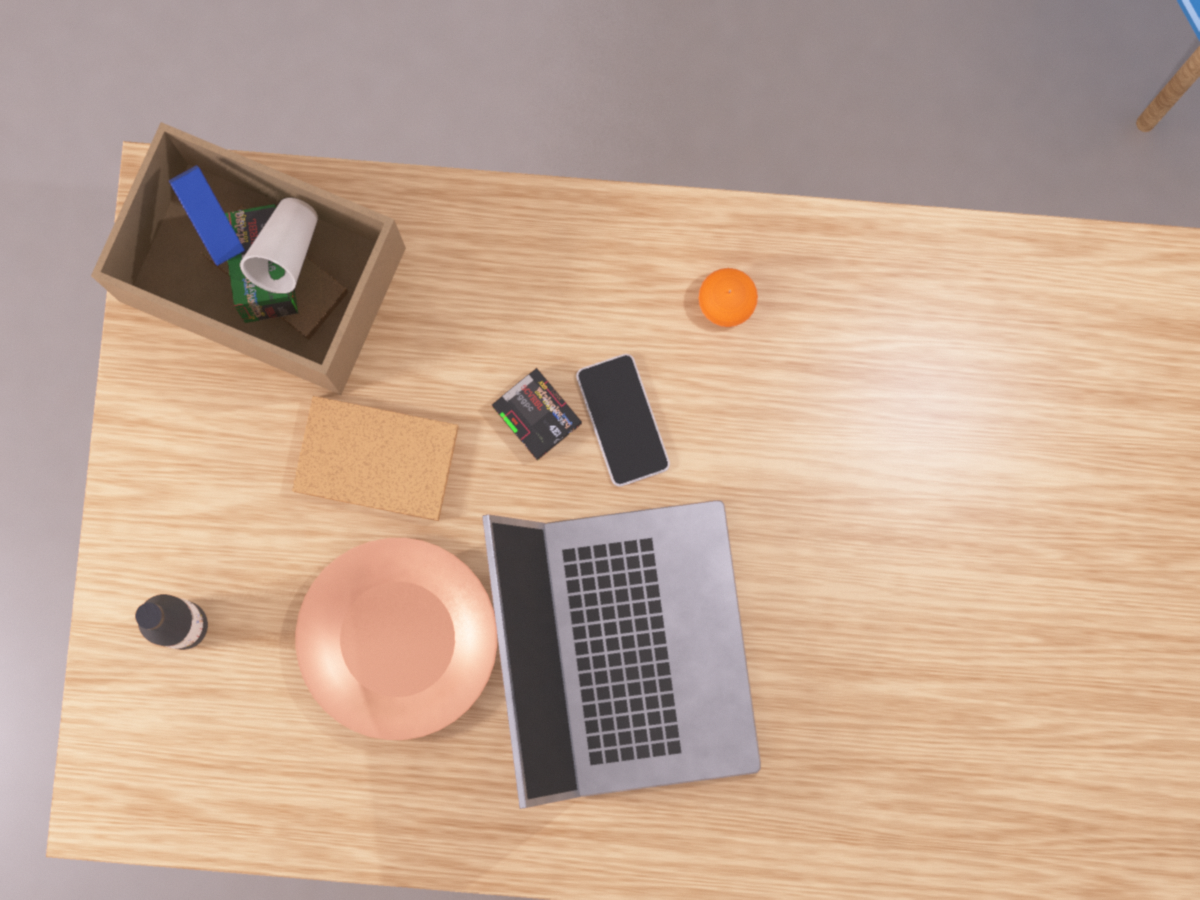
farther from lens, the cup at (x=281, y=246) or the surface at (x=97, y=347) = the surface at (x=97, y=347)
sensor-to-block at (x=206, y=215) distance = 2.89m
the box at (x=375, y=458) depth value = 2.99m
